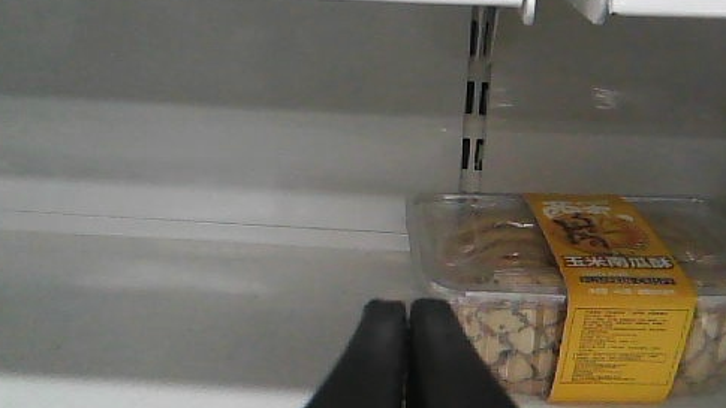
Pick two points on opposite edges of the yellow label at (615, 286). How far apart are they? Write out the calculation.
Real span ≈ 14.5 cm
Edge pixels: (604, 197), (630, 401)
Span in pixels = sqrt((630 - 604)^2 + (401 - 197)^2) = 206 px
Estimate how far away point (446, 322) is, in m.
0.108
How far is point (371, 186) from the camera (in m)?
0.638
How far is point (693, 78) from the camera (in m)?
0.585
